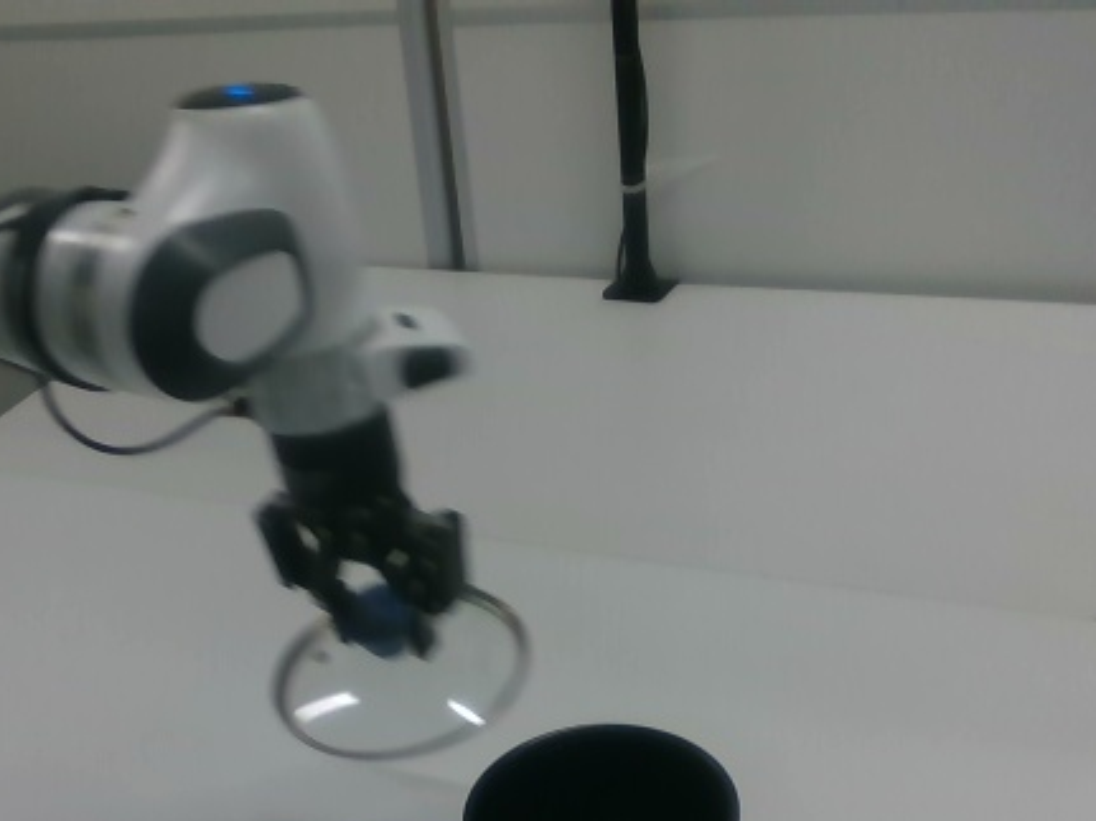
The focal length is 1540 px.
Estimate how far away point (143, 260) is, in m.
0.74
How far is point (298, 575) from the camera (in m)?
0.98
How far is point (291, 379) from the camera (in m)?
0.84
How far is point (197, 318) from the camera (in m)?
0.74
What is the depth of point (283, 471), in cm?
89.8
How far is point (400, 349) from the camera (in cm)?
85.7
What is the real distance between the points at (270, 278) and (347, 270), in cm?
7.4
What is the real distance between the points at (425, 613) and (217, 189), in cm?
29.9
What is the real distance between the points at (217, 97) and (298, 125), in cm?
4.5
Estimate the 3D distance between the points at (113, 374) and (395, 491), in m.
0.20
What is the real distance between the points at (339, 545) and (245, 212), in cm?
24.0
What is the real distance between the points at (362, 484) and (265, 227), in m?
0.17
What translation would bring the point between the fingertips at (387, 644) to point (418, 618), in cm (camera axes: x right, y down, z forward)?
2.0, -1.7, -3.8
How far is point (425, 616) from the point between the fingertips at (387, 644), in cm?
5.3
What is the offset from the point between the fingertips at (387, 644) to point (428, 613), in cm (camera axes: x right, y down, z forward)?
2.6, -2.0, -4.2
